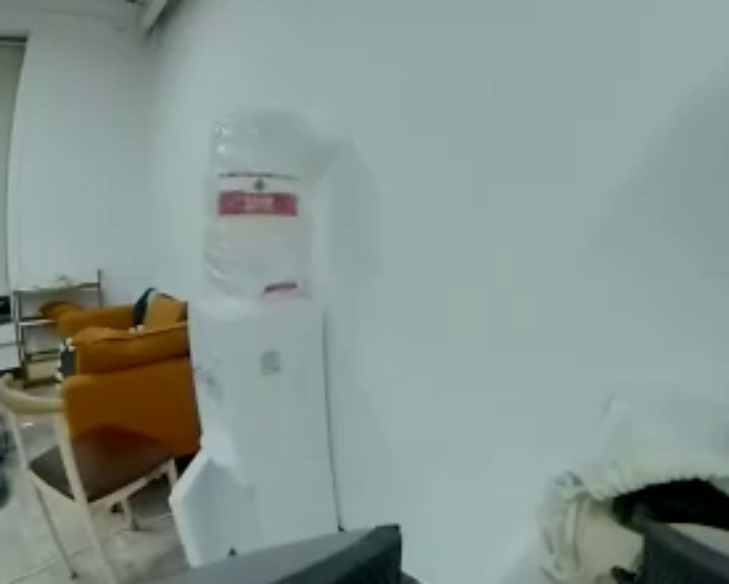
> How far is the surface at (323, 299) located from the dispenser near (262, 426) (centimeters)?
about 37.9 centimetres
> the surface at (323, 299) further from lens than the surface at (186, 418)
no
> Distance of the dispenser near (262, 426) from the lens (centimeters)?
about 108.8 centimetres
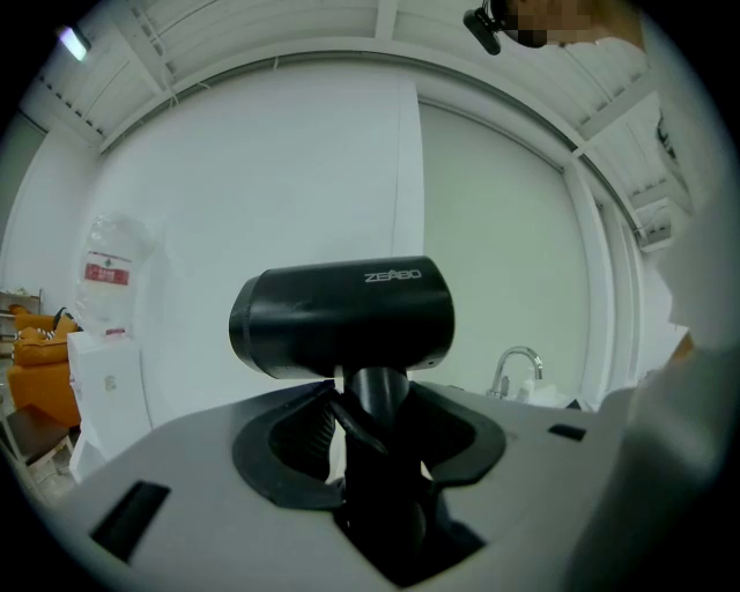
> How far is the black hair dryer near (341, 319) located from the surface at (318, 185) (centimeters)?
about 57.8 centimetres
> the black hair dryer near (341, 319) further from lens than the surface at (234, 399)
no
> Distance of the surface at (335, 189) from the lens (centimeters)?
about 50.7 centimetres
